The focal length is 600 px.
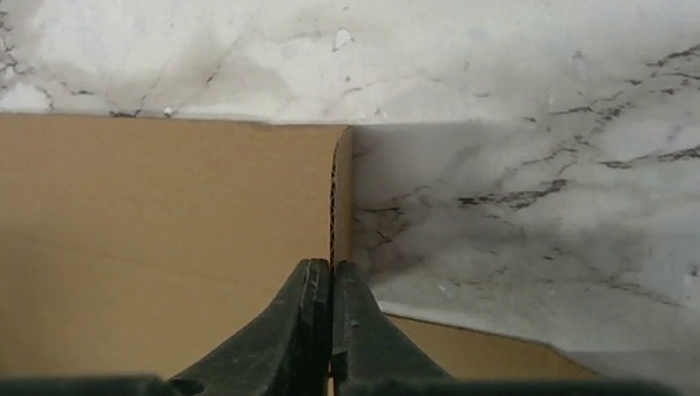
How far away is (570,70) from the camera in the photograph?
0.156 m

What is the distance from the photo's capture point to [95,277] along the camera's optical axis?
26.0cm

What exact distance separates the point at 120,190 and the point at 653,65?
0.198 meters

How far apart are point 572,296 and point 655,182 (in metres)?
0.037

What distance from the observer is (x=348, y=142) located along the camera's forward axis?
0.190m

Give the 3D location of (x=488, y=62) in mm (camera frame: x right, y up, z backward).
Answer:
(39, 38, -166)

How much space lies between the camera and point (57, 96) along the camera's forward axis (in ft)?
0.852

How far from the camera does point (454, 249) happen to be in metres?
0.178

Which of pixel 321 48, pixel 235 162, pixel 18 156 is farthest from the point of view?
pixel 18 156

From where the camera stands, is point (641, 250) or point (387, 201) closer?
point (641, 250)

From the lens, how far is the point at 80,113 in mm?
253

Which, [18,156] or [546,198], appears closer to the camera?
[546,198]

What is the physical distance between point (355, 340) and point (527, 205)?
0.091 meters

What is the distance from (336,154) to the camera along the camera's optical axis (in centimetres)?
18.7

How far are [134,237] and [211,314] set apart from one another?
0.157 feet

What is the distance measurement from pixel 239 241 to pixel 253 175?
0.025 m

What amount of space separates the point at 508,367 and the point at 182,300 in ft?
0.423

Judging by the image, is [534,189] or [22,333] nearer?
[534,189]

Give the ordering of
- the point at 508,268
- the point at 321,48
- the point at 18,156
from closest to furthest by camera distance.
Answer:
the point at 508,268 → the point at 321,48 → the point at 18,156

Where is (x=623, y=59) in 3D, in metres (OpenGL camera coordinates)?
(0.069, 0.035, -0.150)

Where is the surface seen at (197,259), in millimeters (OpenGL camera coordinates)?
(-58, -24, -229)

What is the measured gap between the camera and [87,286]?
0.264 meters

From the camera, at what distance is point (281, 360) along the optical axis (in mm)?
83
